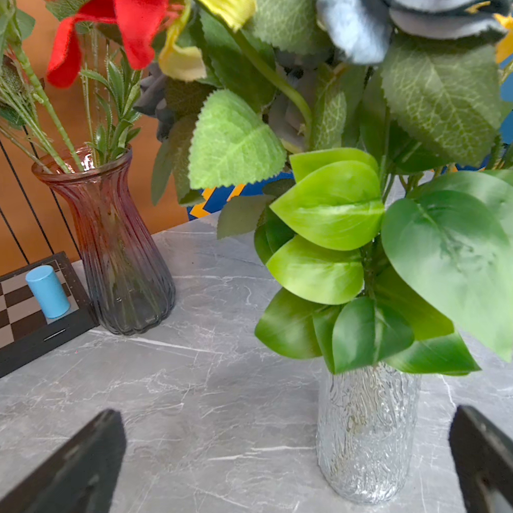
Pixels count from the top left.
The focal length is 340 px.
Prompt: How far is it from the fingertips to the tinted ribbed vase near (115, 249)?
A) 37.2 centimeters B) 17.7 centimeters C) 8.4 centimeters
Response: A

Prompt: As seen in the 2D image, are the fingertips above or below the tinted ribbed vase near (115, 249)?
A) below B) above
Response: A

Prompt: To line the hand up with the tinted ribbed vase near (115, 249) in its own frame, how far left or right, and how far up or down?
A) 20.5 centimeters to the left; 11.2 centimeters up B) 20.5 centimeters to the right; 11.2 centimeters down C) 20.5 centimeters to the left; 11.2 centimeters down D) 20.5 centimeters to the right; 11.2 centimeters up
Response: C

